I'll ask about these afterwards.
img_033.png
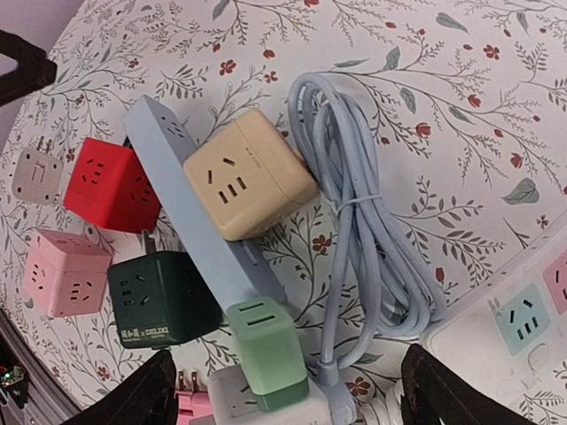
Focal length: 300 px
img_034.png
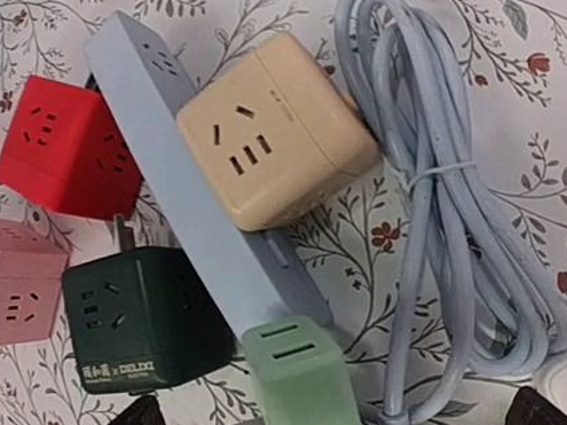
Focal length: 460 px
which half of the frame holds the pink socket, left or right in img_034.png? left
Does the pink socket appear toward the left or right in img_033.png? left
